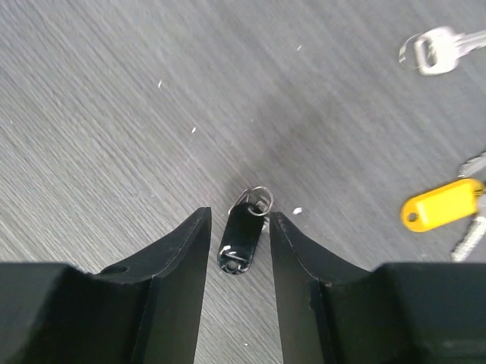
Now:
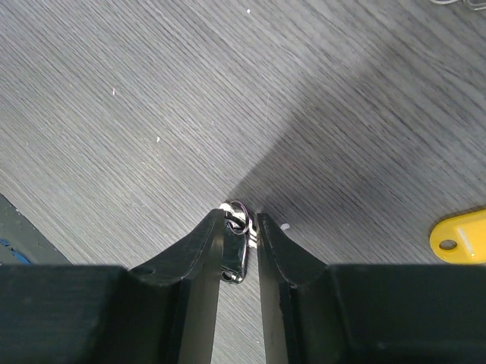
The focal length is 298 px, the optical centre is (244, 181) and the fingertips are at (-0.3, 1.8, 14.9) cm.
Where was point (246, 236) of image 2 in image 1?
[261, 221]
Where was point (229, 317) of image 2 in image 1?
[219, 318]
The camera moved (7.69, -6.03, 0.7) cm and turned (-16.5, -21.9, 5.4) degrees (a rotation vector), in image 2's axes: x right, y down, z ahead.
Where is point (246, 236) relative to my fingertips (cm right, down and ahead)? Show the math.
In image 1: (261, 221)
Lens distortion: small
Without the rotation = (261, 221) rotated by (16.5, 21.9, -5.4) degrees = (385, 125)
Parallax in x = 385 - 246 = 139 px
Pixels from centre = 385 - 244 = 141 px
Depth = (focal length · move right - pixels from centre · move ahead) / parallax = (298 · 7.69 - 141 · 0.7) / 139 = (2291.62 - 98.7) / 139 = 2192.92 / 139 = 15.8 cm
Right of the camera = (x - centre x) · depth / focal length = (246 - 244) · 15.8 / 298 = 0.1 cm
Down from the camera = (y - centre y) · depth / focal length = (236 - 181) · 15.8 / 298 = 2.9 cm
From the fingertips = (right, down, depth) - fingertips = (0.1, 2.9, 15.8) - (-0.3, 1.8, 14.9) = (0.4, 1.1, 0.9) cm
If I closed now, would that point be between the fingertips? maybe
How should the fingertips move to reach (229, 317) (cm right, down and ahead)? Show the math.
In image 1: (219, 318)
Lens distortion: small
Without the rotation = (219, 318) rotated by (16.5, 21.9, -5.4) degrees = (342, 223)
Parallax in x = 342 - 229 = 113 px
Pixels from centre = 342 - 244 = 98 px
Depth = (focal length · move right - pixels from centre · move ahead) / parallax = (298 · 7.69 - 98 · 0.7) / 113 = (2291.62 - 68.6) / 113 = 2223.02 / 113 = 19.7 cm
Right of the camera = (x - centre x) · depth / focal length = (229 - 244) · 19.7 / 298 = -1.0 cm
Down from the camera = (y - centre y) · depth / focal length = (317 - 181) · 19.7 / 298 = 9.0 cm
From the fingertips = (right, down, depth) - fingertips = (-1.0, 9.0, 19.7) - (-0.3, 1.8, 14.9) = (-0.7, 7.2, 4.8) cm
If I closed now, would that point be between the fingertips? no
